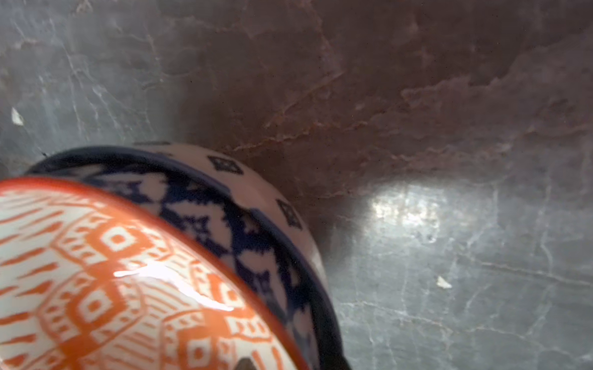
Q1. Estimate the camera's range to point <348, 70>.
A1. 0.116m

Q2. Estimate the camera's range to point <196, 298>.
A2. 0.142m

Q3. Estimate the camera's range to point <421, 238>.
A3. 0.133m

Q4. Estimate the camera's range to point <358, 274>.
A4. 0.149m

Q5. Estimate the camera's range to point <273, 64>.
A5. 0.122m

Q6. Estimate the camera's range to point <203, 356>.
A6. 0.138m

